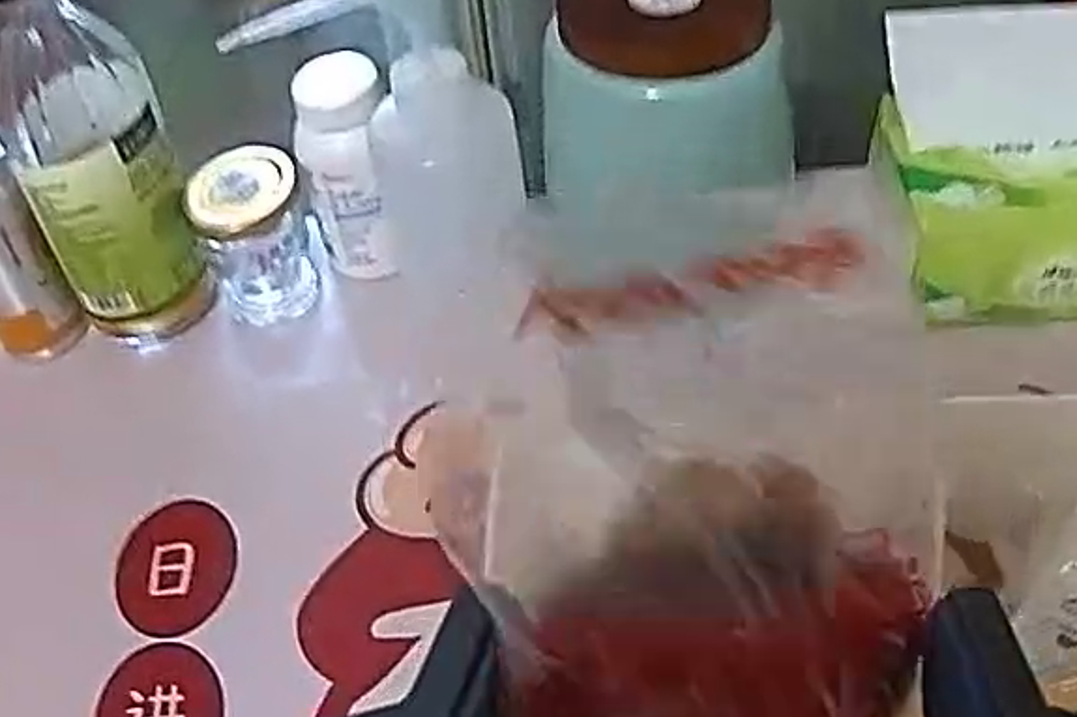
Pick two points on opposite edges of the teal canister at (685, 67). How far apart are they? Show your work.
Actual span ≈ 9.4 cm
Edge pixels: (542, 83), (781, 58)
Span in pixels = sqrt((781 - 542)^2 + (83 - 58)^2) = 240 px
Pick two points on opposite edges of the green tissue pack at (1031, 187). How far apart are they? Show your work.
Actual span ≈ 13.7 cm
Edge pixels: (1024, 8), (1037, 319)
Span in pixels = sqrt((1037 - 1024)^2 + (319 - 8)^2) = 311 px
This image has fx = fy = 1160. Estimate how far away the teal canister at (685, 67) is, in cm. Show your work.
Depth = focal length * actual span / span in pixels = 1160 * 9.4 / 240 = 45.4 cm
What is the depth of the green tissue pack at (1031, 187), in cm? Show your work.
Depth = focal length * actual span / span in pixels = 1160 * 13.7 / 311 = 51.1 cm
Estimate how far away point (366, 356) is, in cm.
50.1
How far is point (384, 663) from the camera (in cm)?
40.0
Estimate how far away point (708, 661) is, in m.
0.10
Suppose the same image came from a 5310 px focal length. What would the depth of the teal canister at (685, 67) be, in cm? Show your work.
Depth = focal length * actual span / span in pixels = 5310 * 9.4 / 240 = 208.0 cm
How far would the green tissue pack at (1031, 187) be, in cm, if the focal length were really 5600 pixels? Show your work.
Depth = focal length * actual span / span in pixels = 5600 * 13.7 / 311 = 246.7 cm
